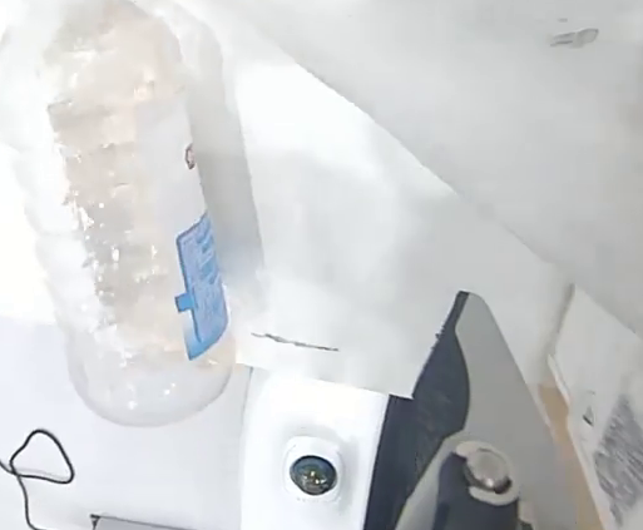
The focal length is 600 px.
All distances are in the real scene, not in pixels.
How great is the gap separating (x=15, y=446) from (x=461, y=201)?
130.2 centimetres

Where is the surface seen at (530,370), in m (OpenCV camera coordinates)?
(0.077, 0.040, 0.252)

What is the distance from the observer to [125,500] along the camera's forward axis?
125.5cm

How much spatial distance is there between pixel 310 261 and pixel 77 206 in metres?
0.099

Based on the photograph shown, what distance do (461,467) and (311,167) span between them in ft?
0.463

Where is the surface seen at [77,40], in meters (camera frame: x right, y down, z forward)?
(-0.068, -0.065, 0.160)

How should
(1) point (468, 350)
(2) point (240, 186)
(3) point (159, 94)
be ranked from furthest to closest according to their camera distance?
(2) point (240, 186), (3) point (159, 94), (1) point (468, 350)

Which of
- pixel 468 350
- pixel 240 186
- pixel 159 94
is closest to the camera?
pixel 468 350

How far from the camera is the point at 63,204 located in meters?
0.161

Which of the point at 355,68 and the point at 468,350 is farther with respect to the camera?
the point at 355,68

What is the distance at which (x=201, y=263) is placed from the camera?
20.2 cm

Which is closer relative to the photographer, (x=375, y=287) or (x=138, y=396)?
(x=138, y=396)

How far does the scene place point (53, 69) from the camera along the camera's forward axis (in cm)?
15.4

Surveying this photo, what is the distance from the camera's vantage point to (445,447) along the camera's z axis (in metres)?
0.098

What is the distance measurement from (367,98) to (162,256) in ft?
0.274

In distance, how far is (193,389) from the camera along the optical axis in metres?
0.206

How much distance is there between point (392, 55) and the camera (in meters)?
0.198

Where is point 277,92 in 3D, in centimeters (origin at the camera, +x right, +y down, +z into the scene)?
(-1.4, -5.8, 20.5)

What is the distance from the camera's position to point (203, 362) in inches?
8.24

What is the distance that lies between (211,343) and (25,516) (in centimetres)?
143.7

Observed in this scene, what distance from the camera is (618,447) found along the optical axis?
187 mm

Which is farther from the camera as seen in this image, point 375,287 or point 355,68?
point 375,287
